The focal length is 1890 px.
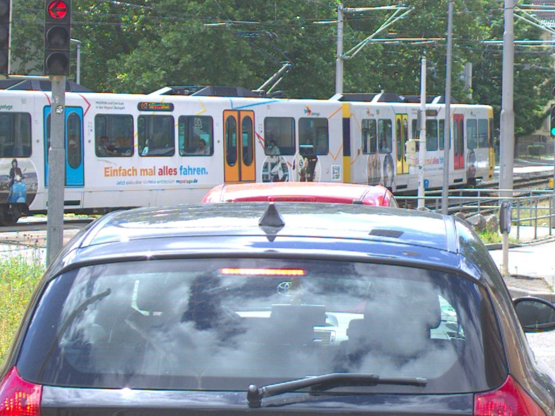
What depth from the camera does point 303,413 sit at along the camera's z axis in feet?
14.4

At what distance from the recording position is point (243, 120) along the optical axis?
53.7 m

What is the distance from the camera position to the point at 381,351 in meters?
4.91

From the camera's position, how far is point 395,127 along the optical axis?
6163cm

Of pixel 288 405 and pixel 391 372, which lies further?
pixel 391 372

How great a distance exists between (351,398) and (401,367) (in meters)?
0.70

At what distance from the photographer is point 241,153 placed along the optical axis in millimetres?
53710

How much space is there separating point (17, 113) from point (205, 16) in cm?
2615

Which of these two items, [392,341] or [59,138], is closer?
[392,341]

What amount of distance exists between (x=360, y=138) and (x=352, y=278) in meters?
53.8

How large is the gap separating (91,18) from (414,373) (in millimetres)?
68840

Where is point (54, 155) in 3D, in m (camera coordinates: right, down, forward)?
(-5.65, -1.32, 47.69)

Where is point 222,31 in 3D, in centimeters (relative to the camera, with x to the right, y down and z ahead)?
(-204, -654, 7012)

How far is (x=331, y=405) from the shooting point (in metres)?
4.35

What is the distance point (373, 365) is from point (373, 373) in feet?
0.10

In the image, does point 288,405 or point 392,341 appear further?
point 392,341

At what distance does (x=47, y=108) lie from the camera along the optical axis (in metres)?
47.5

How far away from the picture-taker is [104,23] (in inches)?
2964

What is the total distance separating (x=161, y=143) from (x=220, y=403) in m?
46.6

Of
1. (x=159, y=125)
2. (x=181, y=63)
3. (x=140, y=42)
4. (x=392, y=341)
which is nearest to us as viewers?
(x=392, y=341)

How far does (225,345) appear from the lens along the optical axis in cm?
569

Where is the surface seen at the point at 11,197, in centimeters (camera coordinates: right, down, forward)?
(-656, -25, 4660)

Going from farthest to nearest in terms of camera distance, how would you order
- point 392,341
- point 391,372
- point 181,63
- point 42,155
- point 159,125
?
point 181,63 → point 159,125 → point 42,155 → point 392,341 → point 391,372
